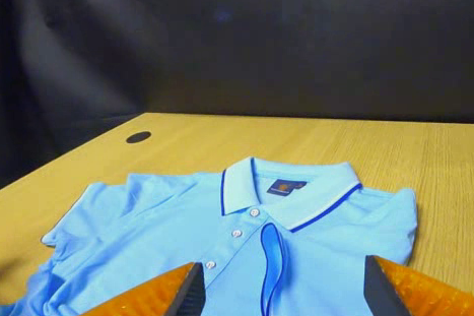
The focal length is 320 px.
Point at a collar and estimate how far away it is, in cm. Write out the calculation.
Location: (329, 179)
Edge pixels: (222, 191), (344, 198)
Span in the image = sqrt((344 - 222)**2 + (198 - 191)**2) = 122 px
Actual span ~ 14.4 cm
Distance = focal length * actual span / span in the image = 320 * 14.4 / 122 = 37.8 cm
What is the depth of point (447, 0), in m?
0.408
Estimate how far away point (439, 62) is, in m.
0.460
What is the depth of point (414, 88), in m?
0.498
